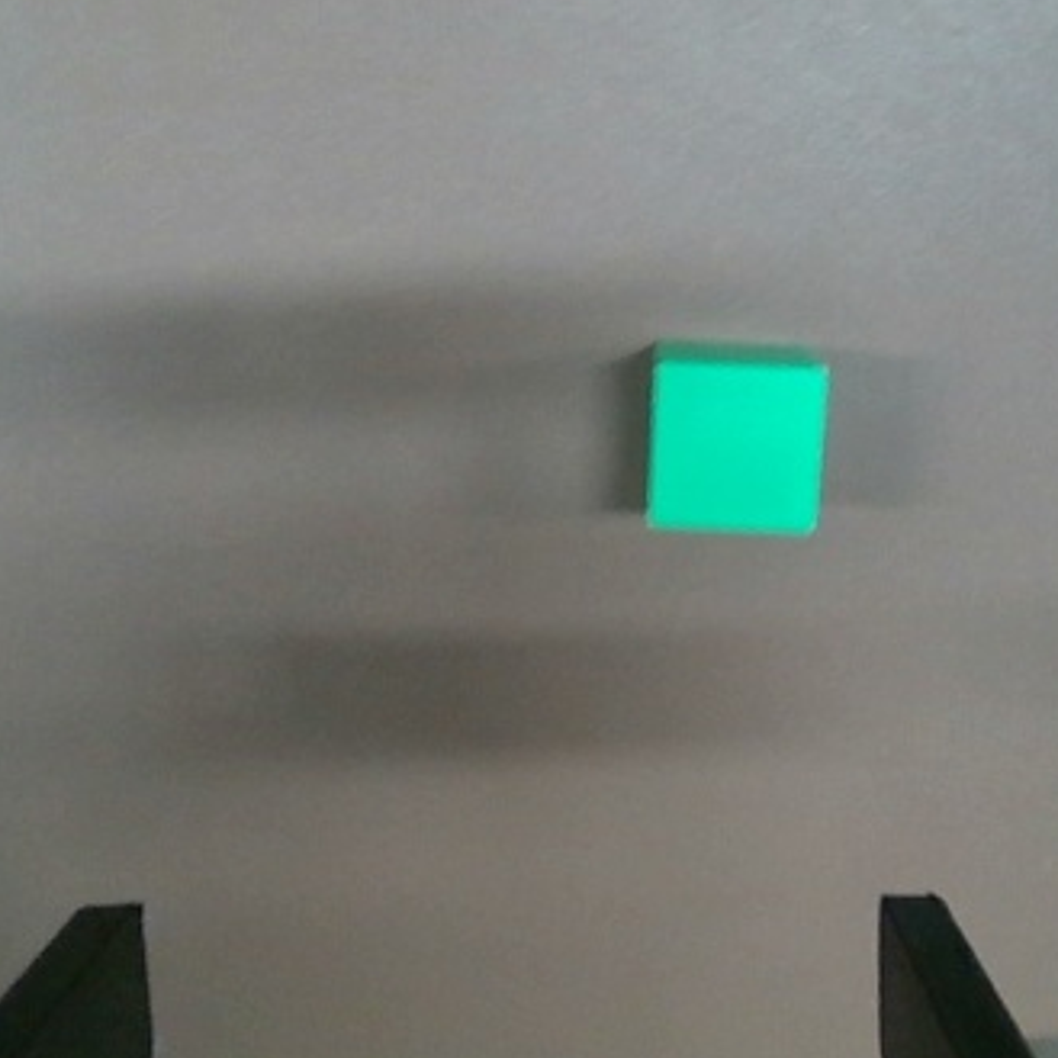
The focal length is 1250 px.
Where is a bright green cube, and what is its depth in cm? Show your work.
Position in the image: (734, 461)
Edge pixels: (649, 434), (823, 444)
Apparent size = sqrt((823 - 649)^2 + (444 - 434)^2) = 174 px
Physical size: about 3.7 cm
Depth = focal length * physical size / apparent size = 1250 * 3.7 / 174 = 26.6 cm
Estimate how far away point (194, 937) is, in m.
0.331
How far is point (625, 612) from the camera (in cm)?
30.3
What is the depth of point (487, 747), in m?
0.314
